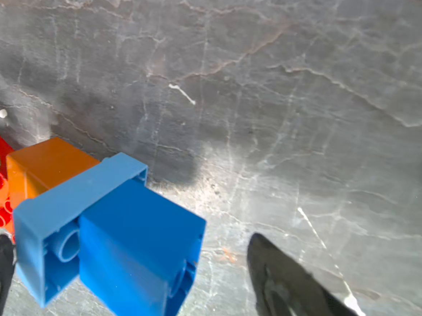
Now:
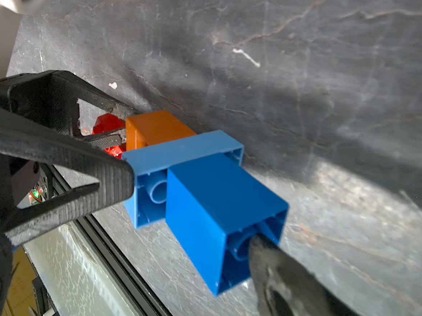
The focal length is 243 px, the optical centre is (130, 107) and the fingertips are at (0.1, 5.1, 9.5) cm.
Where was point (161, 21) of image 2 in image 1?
[81, 40]
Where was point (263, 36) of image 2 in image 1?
[200, 75]
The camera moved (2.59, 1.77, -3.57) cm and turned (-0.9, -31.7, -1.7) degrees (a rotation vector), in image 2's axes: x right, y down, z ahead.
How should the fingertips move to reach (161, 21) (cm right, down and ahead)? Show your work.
Match in image 1: (81, 40)
Lens distortion: small
Corrected for the turn = (81, 40) rotated by (0.9, 31.7, 1.7) degrees = (222, 33)
Shift in x = 222 - 161 = 61 px
Pixels from centre = 222 - 130 = 92 px
Depth = (focal length × move right - pixels from centre × move ahead) / shift = (243 × 2.59 - 92 × (-3.57)) / 61 = (629.37 - (-328.44)) / 61 = 957.81 / 61 = 15.7 cm
Right of the camera ≈ 2.0 cm
Down from the camera ≈ -5.2 cm
From the fingertips = (right, down, depth) - fingertips = (2.0, -5.2, 15.7) - (0.1, 5.1, 9.5) = (1.9, -10.3, 6.2) cm
Between the fingers? no
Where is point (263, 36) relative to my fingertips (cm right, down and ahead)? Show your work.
Match in image 1: (200, 75)
Lens distortion: small
Corrected for the turn = (200, 75) rotated by (0.9, 31.7, 1.7) degrees = (400, 62)
Shift in x = 400 - 263 = 137 px
Pixels from centre = 400 - 130 = 270 px
Depth = (focal length × move right - pixels from centre × move ahead) / shift = (243 × 2.59 - 270 × (-3.57)) / 137 = (629.37 - (-963.9)) / 137 = 1593.27 / 137 = 11.6 cm
Right of the camera ≈ 6.4 cm
Down from the camera ≈ -3.2 cm
From the fingertips = (right, down, depth) - fingertips = (6.4, -3.2, 11.6) - (0.1, 5.1, 9.5) = (6.3, -8.3, 2.1) cm
Between the fingers? no
